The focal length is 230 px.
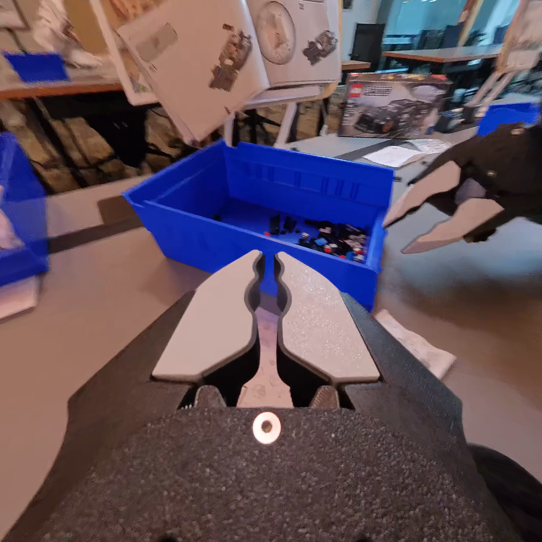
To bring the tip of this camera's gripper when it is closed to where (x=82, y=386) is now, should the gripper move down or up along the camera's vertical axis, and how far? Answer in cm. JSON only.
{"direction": "down", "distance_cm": 10.7}

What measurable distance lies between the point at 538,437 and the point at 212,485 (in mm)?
299

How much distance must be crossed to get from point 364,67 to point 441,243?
96.31 inches

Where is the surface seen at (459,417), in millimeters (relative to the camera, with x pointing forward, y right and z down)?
(179, 148, 115)

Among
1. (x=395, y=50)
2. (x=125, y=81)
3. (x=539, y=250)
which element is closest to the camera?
(x=125, y=81)

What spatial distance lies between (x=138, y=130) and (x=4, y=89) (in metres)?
0.773

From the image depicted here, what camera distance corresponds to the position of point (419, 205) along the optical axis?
257 millimetres

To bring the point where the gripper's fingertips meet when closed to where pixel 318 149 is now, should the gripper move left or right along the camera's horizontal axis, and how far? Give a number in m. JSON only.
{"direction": "right", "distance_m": 0.135}

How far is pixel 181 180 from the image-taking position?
0.326 metres

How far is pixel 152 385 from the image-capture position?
0.197 feet

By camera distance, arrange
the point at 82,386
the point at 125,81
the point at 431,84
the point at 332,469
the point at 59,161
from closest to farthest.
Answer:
the point at 332,469 < the point at 82,386 < the point at 125,81 < the point at 431,84 < the point at 59,161

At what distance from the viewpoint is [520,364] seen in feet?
0.770

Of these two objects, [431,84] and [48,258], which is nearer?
[48,258]

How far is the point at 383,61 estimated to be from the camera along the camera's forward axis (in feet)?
11.206

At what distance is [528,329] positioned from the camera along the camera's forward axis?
0.262 metres

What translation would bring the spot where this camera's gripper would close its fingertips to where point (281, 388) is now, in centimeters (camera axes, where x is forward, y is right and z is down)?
(6.6, 1.1, 11.8)

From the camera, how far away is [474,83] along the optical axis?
131.66 inches

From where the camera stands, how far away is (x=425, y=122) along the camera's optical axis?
2.208 feet

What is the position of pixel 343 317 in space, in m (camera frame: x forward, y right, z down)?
(0.083, 0.026, 0.017)

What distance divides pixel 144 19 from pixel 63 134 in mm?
3542

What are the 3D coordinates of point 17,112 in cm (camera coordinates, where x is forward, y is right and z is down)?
(297.4, -331.0, -207.0)

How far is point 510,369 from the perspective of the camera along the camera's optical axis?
0.231 m

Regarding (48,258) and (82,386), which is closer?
(82,386)

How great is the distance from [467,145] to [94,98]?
1.664m

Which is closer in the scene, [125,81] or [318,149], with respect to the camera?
[125,81]

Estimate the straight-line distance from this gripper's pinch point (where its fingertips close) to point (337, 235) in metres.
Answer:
0.246

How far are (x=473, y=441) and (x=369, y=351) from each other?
21.7 cm
